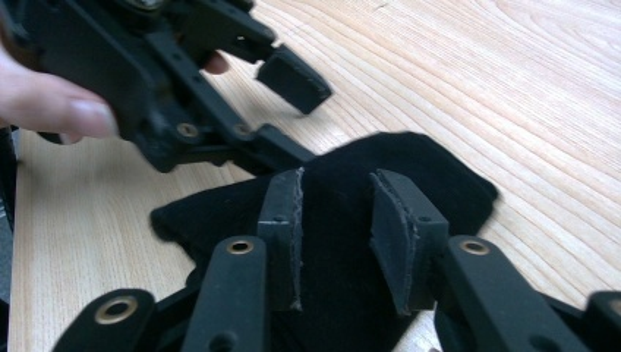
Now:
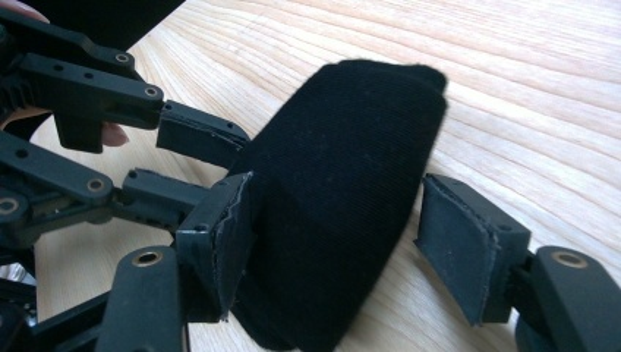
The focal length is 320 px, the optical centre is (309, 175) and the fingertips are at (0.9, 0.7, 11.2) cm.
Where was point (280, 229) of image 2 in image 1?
[324, 225]
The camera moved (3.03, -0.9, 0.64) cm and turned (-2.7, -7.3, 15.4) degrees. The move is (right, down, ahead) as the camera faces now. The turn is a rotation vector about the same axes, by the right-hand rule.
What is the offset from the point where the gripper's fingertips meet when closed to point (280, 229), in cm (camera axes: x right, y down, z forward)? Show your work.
In image 1: (324, 225)
Lens distortion: small
Corrected for the turn = (324, 225) rotated by (2.7, 7.3, -15.4) degrees = (376, 199)
Parallax in x = 376 - 280 = 96 px
Pixels from centre = 376 - 309 = 67 px
Depth = (focal length · move right - pixels from centre · move ahead) / parallax = (320 · 3.03 - 67 · 0.64) / 96 = (969.6 - 42.88) / 96 = 926.72 / 96 = 9.7 cm
Right of the camera = (x - centre x) · depth / focal length = (280 - 309) · 9.7 / 320 = -0.9 cm
Down from the camera = (y - centre y) · depth / focal length = (229 - 175) · 9.7 / 320 = 1.6 cm
Offset = (right, down, depth) - fingertips = (-0.9, 1.6, 9.7) - (0.9, 0.7, 11.2) = (-1.8, 0.9, -1.5) cm
Between the fingers? yes
